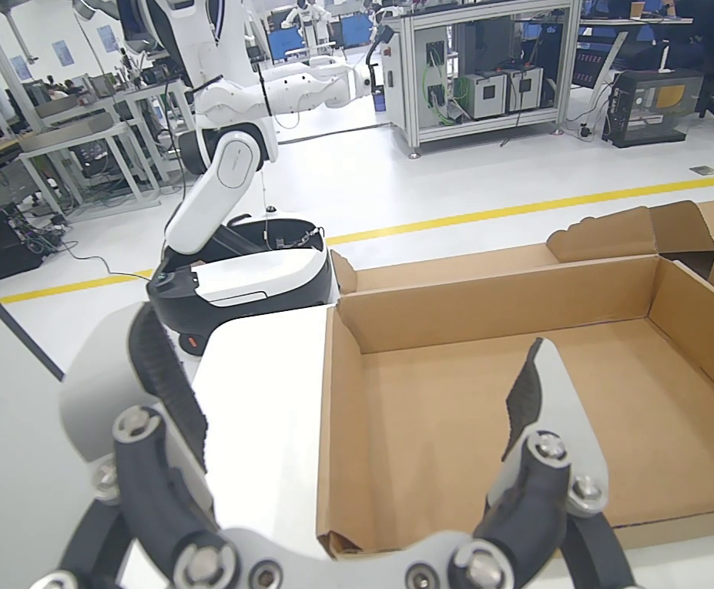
which of the spot at column 396, row 170 and the spot at column 374, row 421 does the camera see from farther away the spot at column 396, row 170
what is distance of the spot at column 607, row 452 to the camera
Give it in centimetres. 26.3 centimeters
Tell me if the spot at column 434, row 518 is beyond 50 centimeters from the camera. no
Can you tell how far the spot at column 638, row 387 is from the camera in centimetres? 30.3 centimeters
For the log: distance between the spot at column 434, row 518 and the spot at column 396, row 170 in centimetres? 275.8 centimeters
Is the spot at column 114, row 68 nearer to the point the photo was taken from than the spot at column 584, row 493? no
